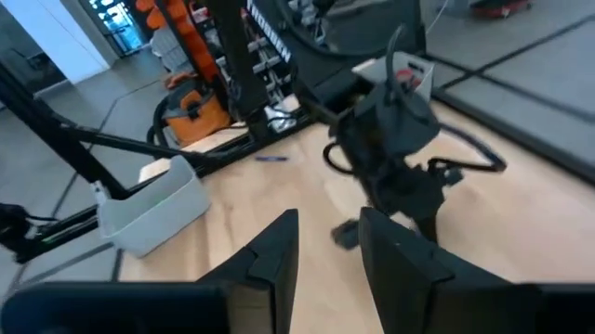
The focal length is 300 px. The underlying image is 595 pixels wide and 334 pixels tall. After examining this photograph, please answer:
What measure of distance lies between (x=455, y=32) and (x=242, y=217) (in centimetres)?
294.3

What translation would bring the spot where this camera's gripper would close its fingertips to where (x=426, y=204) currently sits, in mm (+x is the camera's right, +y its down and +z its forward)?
(125, 20, 209)

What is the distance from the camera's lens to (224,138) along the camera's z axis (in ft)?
2.622

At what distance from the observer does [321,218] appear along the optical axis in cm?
50.4

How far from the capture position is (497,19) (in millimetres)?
2613

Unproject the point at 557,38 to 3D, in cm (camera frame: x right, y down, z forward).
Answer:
(184.8, -93.2, 212.7)

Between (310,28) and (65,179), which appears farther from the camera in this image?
(65,179)

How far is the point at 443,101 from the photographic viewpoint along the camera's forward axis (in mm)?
610

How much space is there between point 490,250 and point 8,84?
781 mm

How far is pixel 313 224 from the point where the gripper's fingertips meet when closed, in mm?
399

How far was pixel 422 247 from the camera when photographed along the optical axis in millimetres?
73

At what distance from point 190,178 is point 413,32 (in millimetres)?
1798

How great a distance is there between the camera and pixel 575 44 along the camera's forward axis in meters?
2.005

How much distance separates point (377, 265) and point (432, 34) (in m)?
3.249

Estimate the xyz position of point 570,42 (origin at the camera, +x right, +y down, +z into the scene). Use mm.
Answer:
(1865, -870, 2045)

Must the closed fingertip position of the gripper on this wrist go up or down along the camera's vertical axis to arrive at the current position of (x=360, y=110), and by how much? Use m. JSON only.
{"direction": "up", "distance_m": 0.079}

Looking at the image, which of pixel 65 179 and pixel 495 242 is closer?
pixel 495 242

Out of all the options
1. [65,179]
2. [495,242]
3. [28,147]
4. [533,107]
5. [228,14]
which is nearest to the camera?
[495,242]

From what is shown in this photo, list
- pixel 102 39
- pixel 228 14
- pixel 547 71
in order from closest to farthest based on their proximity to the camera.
pixel 228 14 < pixel 547 71 < pixel 102 39

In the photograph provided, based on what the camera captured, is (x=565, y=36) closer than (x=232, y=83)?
No

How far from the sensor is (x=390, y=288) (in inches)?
3.05

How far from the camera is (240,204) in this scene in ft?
1.958

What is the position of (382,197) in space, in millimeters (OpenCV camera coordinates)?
(95, 32, 340)

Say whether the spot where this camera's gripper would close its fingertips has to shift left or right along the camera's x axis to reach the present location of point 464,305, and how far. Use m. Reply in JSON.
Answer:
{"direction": "right", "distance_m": 0.017}

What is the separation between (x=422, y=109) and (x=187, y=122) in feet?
7.099

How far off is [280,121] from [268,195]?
21.8cm

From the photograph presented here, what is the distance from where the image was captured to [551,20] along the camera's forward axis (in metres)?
2.313
